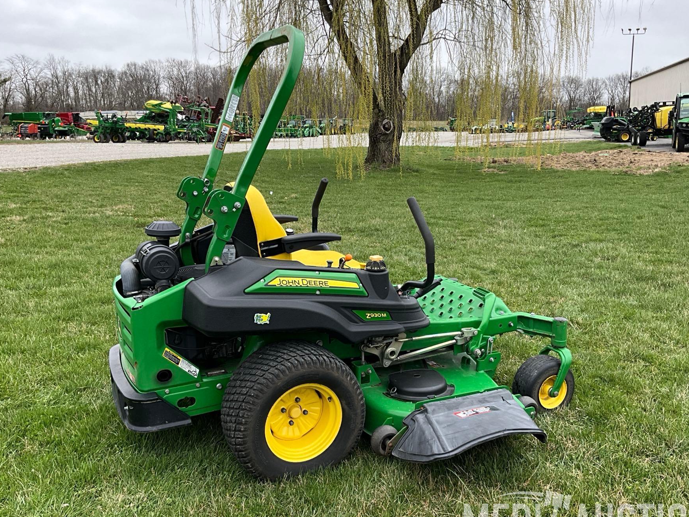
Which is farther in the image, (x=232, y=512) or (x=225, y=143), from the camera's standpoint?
(x=225, y=143)

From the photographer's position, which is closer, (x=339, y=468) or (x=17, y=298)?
(x=339, y=468)

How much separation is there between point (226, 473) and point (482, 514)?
1.09 metres

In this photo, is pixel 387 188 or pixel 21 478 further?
pixel 387 188

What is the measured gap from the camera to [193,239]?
9.92ft

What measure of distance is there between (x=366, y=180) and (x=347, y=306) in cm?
1108

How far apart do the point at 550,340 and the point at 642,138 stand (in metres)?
24.1

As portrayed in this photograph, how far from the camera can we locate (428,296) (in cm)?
349

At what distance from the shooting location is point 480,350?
312 centimetres

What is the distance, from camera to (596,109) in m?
47.1

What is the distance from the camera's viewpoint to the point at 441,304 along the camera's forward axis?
11.0 feet

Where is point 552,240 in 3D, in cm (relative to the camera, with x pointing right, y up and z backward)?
(271, 23, -753)

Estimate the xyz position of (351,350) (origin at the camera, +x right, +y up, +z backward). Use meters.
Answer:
(0.04, -0.45, -2.83)

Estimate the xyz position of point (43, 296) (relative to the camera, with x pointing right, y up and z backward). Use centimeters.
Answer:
(-262, -33, -515)

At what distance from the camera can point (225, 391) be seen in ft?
8.30

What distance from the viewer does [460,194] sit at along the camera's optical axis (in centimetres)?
1198

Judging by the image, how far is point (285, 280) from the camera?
97.5 inches

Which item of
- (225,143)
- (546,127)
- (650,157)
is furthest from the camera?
(650,157)

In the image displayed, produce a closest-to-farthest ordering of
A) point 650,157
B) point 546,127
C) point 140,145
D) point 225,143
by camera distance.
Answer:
point 225,143
point 546,127
point 650,157
point 140,145

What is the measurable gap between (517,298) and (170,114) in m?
29.6

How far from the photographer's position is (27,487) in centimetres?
246

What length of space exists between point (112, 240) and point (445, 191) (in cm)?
723

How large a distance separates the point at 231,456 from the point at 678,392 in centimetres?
251
